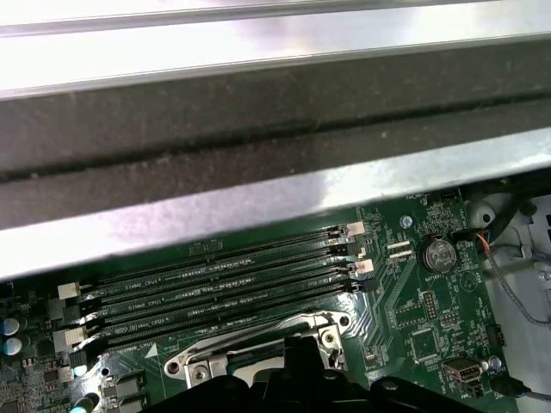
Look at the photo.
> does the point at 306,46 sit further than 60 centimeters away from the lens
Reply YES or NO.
NO
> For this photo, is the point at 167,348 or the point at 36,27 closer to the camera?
point at 167,348
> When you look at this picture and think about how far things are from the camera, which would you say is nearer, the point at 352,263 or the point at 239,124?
point at 239,124
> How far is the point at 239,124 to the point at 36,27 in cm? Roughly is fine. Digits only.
24
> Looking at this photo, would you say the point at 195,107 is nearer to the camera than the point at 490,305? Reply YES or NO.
YES
